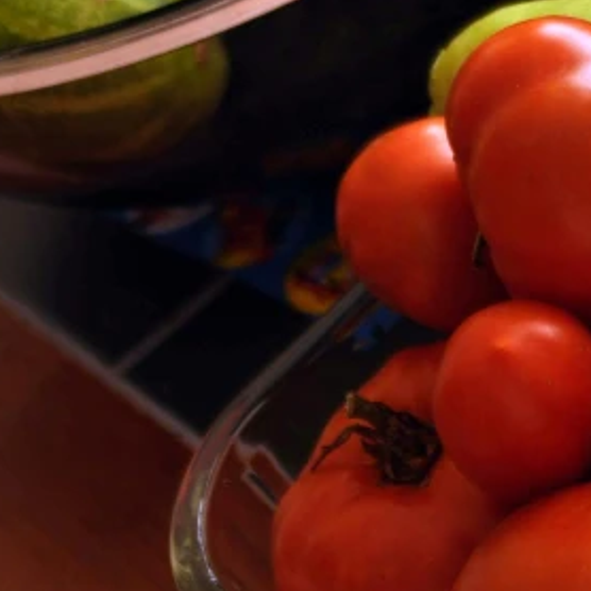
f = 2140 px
### what depth is the tomato stem located at (387, 441) at
Use inches.
Roughly 17 inches

### Estimate how far from the lens the point at (309, 39) is. Use inches.
Roughly 23 inches

### i need the depth for the point at (283, 409)
Use inches.
Roughly 20 inches

